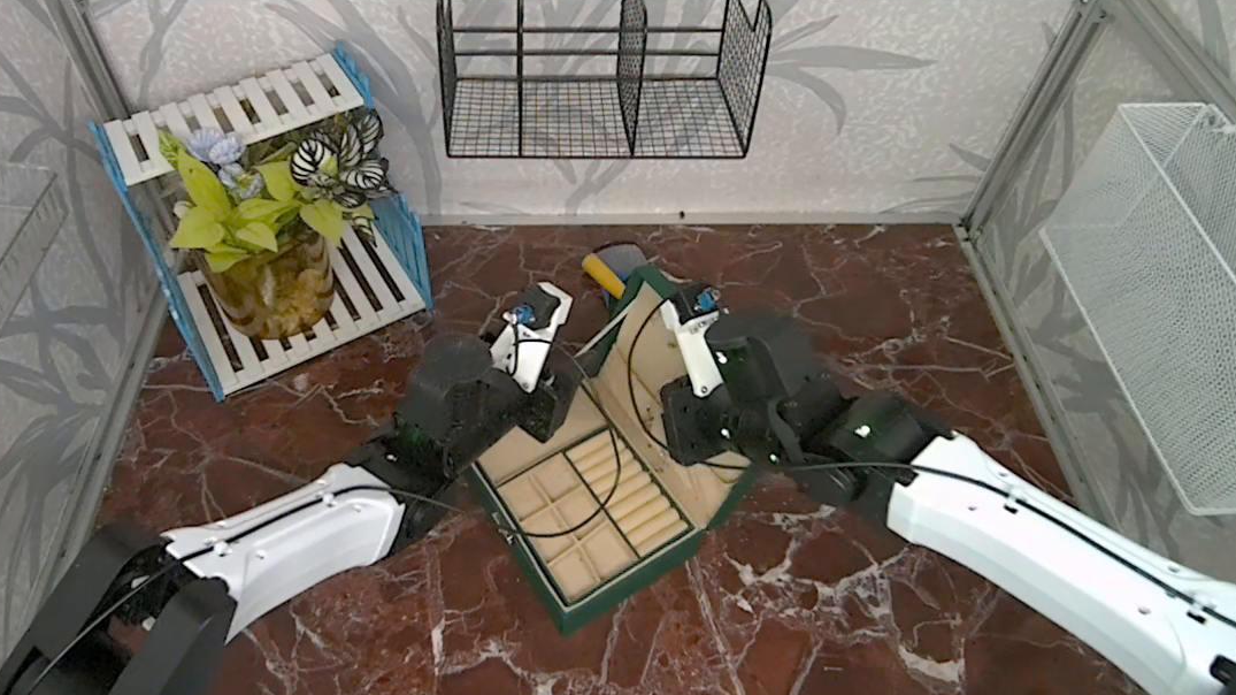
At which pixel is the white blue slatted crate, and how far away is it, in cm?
(381, 276), 114.2 cm
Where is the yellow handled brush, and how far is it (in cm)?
(611, 265), 115.4 cm
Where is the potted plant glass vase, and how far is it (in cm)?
(265, 223), 88.1 cm
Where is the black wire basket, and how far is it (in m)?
(537, 59), 1.081 m
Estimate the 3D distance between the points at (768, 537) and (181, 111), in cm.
81.6
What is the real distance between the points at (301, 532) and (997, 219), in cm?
110.0
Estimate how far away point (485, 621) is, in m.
0.869
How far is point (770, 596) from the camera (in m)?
0.887
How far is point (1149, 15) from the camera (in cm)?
90.0
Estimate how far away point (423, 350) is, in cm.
66.4
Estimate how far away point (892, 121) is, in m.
1.159
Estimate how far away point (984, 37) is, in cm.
105.4
